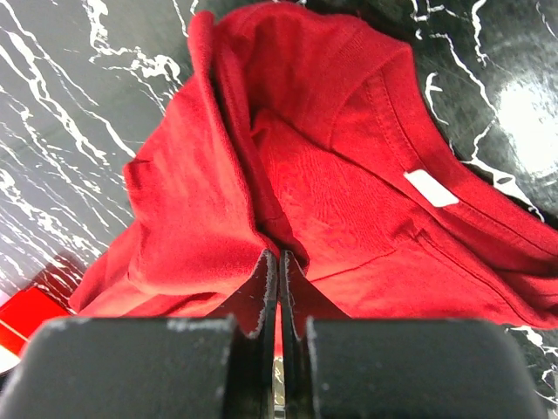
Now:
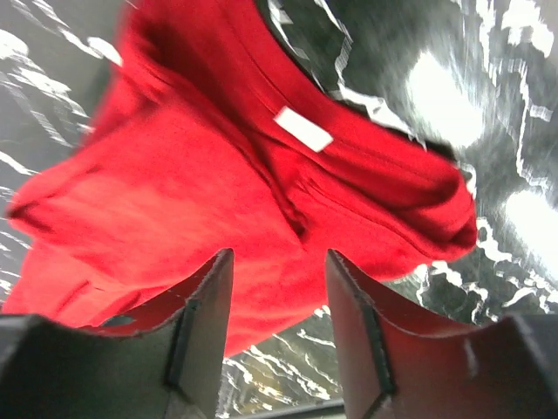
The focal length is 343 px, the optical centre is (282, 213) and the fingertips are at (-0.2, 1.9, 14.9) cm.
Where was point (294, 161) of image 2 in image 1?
[409, 210]
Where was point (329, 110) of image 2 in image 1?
[458, 175]
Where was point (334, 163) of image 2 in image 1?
[450, 219]
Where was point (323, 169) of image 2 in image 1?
[438, 223]
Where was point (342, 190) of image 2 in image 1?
[452, 244]
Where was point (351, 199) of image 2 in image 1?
[459, 254]
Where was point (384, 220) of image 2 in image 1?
[487, 278]
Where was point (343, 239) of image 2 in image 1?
[435, 284]
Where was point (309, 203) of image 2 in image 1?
[414, 250]
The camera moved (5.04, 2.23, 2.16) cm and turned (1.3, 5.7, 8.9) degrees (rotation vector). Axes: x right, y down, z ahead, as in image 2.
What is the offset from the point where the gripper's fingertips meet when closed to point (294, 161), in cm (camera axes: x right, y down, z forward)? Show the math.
In image 1: (409, 210)
Lens distortion: small
Without the rotation = (409, 210) rotated by (-1.3, -5.7, -8.9) degrees = (370, 201)
Shift in x = 370 - 294 = 76 px
Pixels from centre = 370 - 282 = 88 px
Depth = (focal length * move right - pixels from centre * move ahead) / shift = (343 * 5.04 - 88 * 2.16) / 76 = (1728.72 - 190.08) / 76 = 1538.64 / 76 = 20.2 cm
Right of the camera = (x - centre x) * depth / focal length = (294 - 282) * 20.2 / 343 = 0.7 cm
Down from the camera = (y - centre y) * depth / focal length = (161 - 213) * 20.2 / 343 = -3.1 cm
From the fingertips = (right, down, depth) - fingertips = (0.7, -3.1, 20.2) - (-0.2, 1.9, 14.9) = (0.9, -5.0, 5.3) cm
Would closing now pinch that exact spot? no
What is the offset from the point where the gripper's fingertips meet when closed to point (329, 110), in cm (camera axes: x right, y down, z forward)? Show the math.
In image 1: (458, 175)
Lens distortion: small
Without the rotation = (458, 175) rotated by (-1.3, -5.7, -8.9) degrees = (410, 161)
Shift in x = 410 - 329 = 81 px
Pixels from centre = 410 - 282 = 128 px
Depth = (focal length * move right - pixels from centre * move ahead) / shift = (343 * 5.04 - 128 * 2.16) / 81 = (1728.72 - 276.48) / 81 = 1452.24 / 81 = 17.9 cm
Right of the camera = (x - centre x) * depth / focal length = (329 - 282) * 17.9 / 343 = 2.5 cm
Down from the camera = (y - centre y) * depth / focal length = (110 - 213) * 17.9 / 343 = -5.4 cm
From the fingertips = (right, down, depth) - fingertips = (2.5, -5.4, 17.9) - (-0.2, 1.9, 14.9) = (2.7, -7.3, 3.0) cm
Would closing now pinch that exact spot? no
